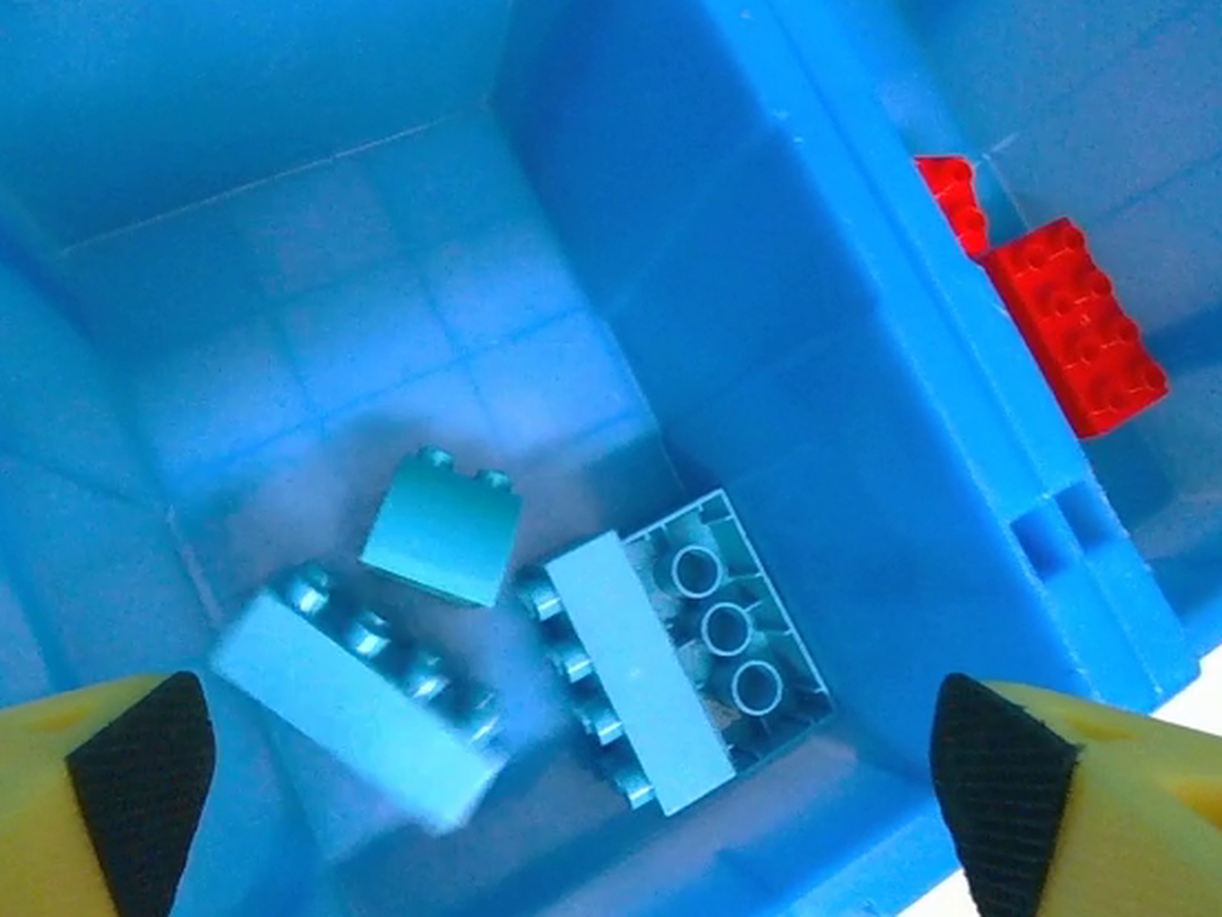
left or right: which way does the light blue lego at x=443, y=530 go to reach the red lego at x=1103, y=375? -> Right
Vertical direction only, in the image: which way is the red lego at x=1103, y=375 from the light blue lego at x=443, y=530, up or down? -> Up
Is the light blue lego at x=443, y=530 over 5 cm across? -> No
